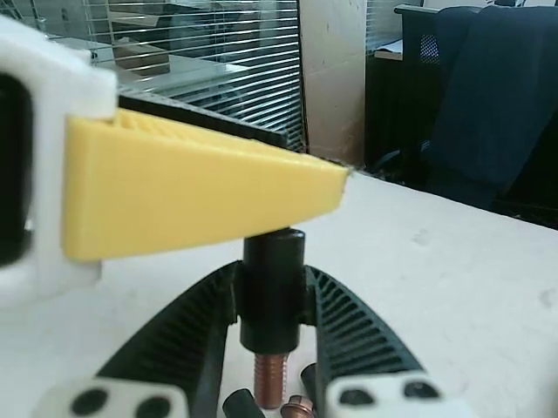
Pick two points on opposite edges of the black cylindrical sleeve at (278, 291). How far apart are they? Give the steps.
Physical size ≈ 2.0 cm
Edges: (239, 291), (303, 291)
Size in pixels = 303 − 239 = 64 px
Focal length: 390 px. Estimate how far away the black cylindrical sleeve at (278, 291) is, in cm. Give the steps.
Distance from the camera = focal length × physical size ÷ size in pixels = 390 × 2.0 ÷ 64 = 12.2 cm
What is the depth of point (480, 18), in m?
0.476
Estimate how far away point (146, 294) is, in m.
0.303
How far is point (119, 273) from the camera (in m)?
0.323
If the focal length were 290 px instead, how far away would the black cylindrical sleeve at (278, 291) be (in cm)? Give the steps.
Distance from the camera = focal length × physical size ÷ size in pixels = 290 × 2.0 ÷ 64 = 9.1 cm
